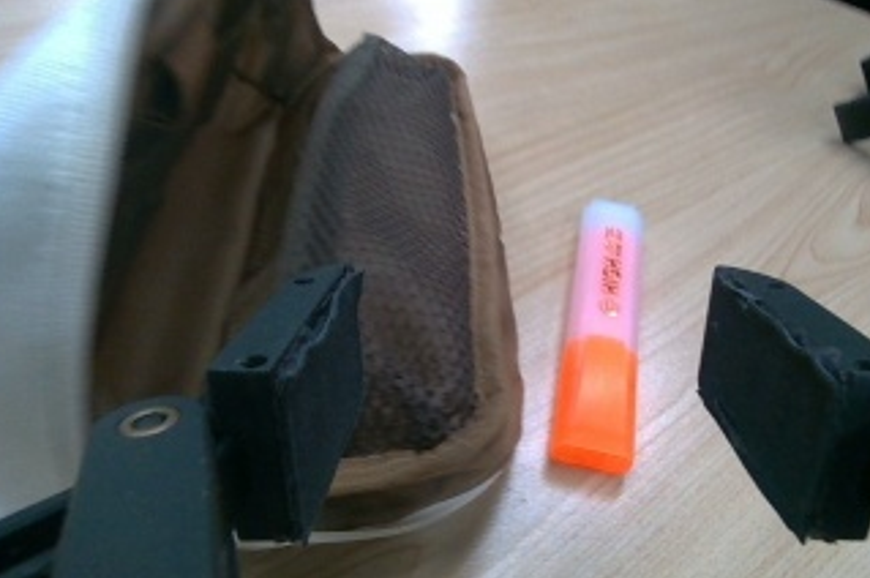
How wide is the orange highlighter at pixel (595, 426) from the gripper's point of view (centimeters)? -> 2.3
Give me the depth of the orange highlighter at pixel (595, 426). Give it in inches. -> 6.9
